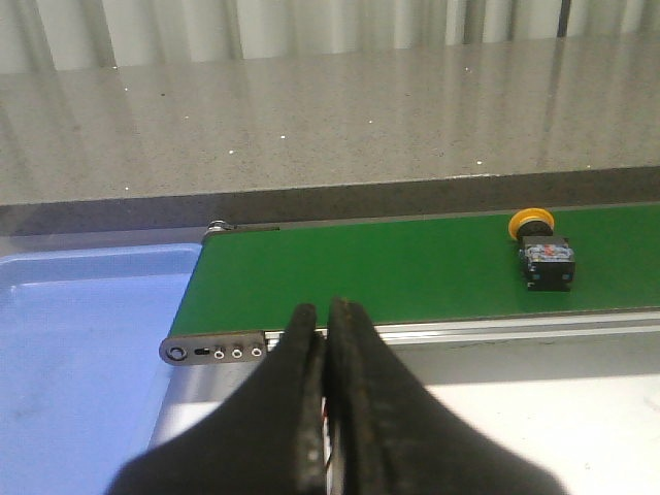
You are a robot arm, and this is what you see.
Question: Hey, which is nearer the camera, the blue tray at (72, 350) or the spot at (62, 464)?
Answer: spot at (62, 464)

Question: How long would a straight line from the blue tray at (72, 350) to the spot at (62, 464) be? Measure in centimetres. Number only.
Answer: 13.0

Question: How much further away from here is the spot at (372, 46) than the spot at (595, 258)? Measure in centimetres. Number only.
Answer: 68.4

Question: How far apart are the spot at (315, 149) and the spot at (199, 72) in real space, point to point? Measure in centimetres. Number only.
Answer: 51.9

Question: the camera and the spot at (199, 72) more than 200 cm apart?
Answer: No.

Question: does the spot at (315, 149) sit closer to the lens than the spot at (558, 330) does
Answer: No.

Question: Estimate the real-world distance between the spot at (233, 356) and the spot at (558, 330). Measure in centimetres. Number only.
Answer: 25.0

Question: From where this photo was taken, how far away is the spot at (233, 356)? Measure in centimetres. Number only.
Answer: 39.2

